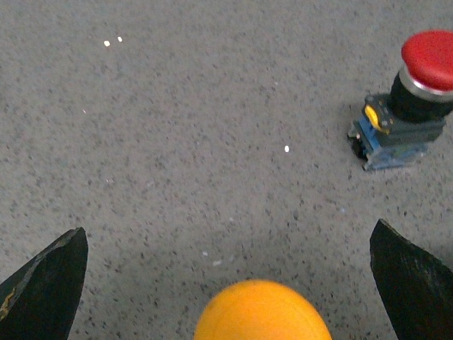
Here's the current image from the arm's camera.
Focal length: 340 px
Vertical direction of the yellow cap at (258, 322) from the red cap at (434, 53) in the frame: down
In image coordinates, the red cap at (434, 53) lies on the following side of the gripper: right.
toward the yellow cap at (258, 322), the camera-relative depth direction for the red cap at (434, 53): closer
